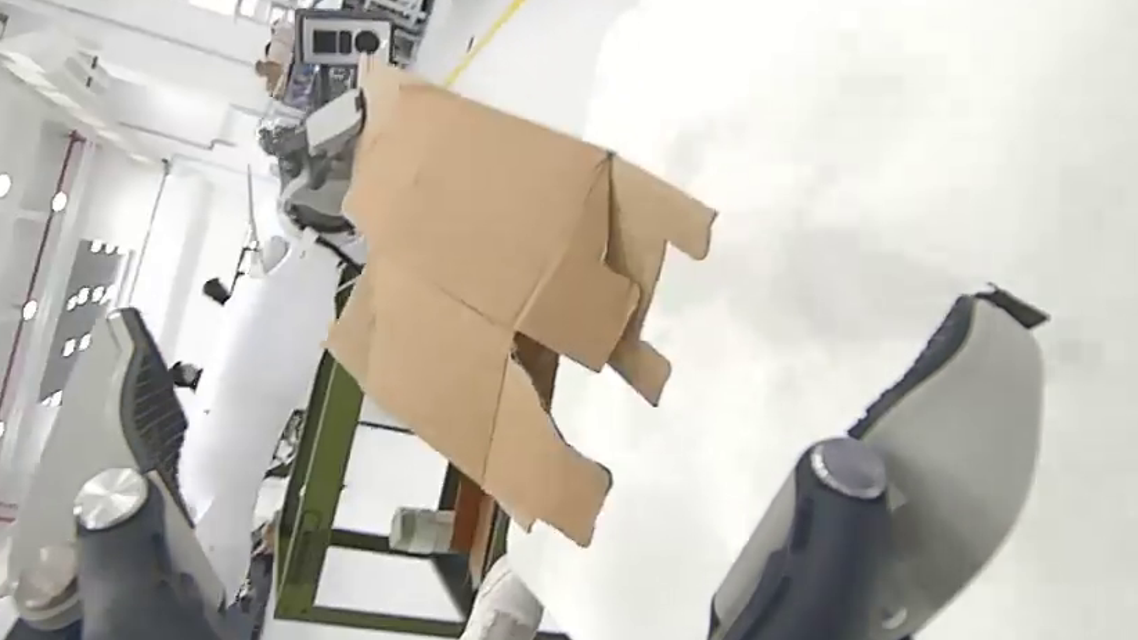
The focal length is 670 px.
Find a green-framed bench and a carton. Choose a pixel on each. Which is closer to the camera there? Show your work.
Green-framed bench: pixel (362, 534), depth: about 117.3 cm
Carton: pixel (486, 270), depth: about 27.3 cm
Compare the depths: 27.3 < 117.3
Answer: carton
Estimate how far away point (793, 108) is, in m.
0.427
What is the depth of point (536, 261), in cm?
26.1
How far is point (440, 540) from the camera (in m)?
1.152
